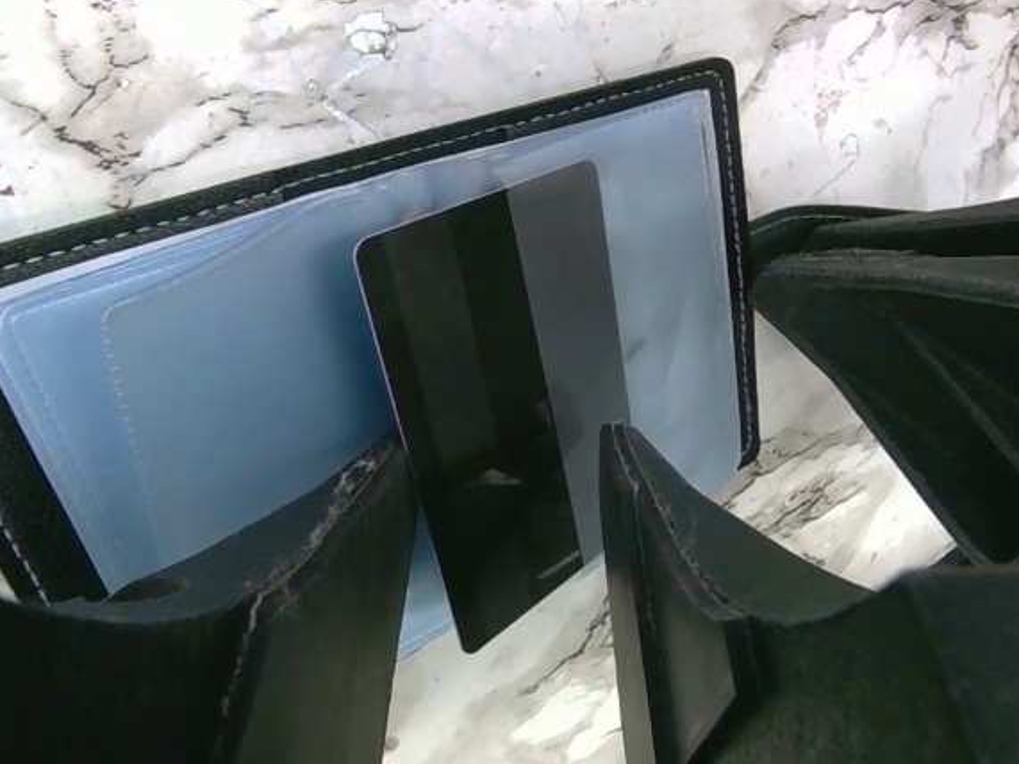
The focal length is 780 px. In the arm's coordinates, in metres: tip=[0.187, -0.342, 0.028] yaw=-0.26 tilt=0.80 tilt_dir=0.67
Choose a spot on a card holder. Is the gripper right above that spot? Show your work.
Card holder: pixel (129, 363)
Where the gripper would land: (510, 441)
Gap right in the picture ≈ -0.062 m
Gap up in the picture ≈ 0.024 m
Picture right, in the arm's axes = (cos(yaw), sin(yaw)) = (cos(-0.26), sin(-0.26)) = (0.966, -0.257)
Picture up, in the arm's axes = (-sin(yaw), cos(yaw)) = (0.257, 0.966)
Move = gap right · picture right + gap up · picture up = -0.062 · (0.966, -0.257) + 0.024 · (0.257, 0.966) = (-0.054, 0.039) m
New position = tip + move = (0.187, -0.342) + (-0.054, 0.039) = (0.133, -0.303) m
Distance to move = √((-0.054)² + 0.039²) = 0.067 m
Lined up (within 0.02 m)? 0.067 ≥ 0.02, so no
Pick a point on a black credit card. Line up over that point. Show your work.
Black credit card: pixel (482, 277)
Where the gripper would land: (510, 441)
Gap right in the picture ≈ -0.005 m
Gap up in the picture ≈ 0.032 m
Picture right, in the arm's axes = (cos(yaw), sin(yaw)) = (cos(-0.26), sin(-0.26)) = (0.966, -0.257)
Picture up, in the arm's axes = (-sin(yaw), cos(yaw)) = (0.257, 0.966)
Move = gap right · picture right + gap up · picture up = -0.005 · (0.966, -0.257) + 0.032 · (0.257, 0.966) = (0.003, 0.032) m
New position = tip + move = (0.187, -0.342) + (0.003, 0.032) = (0.190, -0.310) m
Distance to move = √(0.003² + 0.032²) = 0.032 m
Lined up already (within 0.02 m)? 0.032 ≥ 0.02, so no
